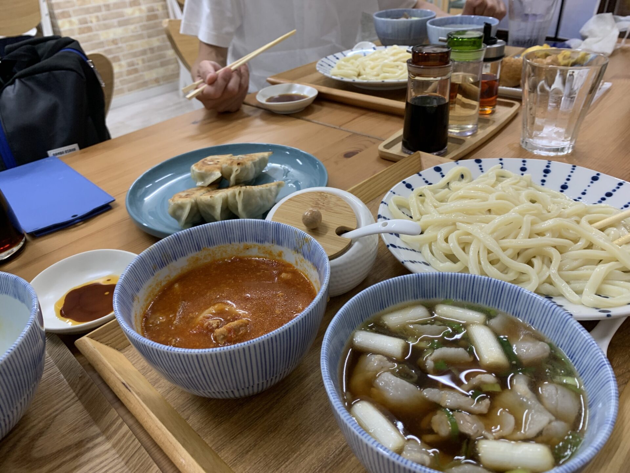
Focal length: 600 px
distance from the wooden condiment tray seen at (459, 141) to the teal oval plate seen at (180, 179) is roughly 31.3 cm
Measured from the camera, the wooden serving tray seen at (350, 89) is 86.9 cm away.
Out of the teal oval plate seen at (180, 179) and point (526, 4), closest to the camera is the teal oval plate seen at (180, 179).
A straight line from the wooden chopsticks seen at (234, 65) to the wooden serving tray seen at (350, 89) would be 16.9 cm long.
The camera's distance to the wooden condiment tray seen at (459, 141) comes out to 67.6 cm.
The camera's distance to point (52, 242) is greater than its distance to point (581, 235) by 9.2 cm.
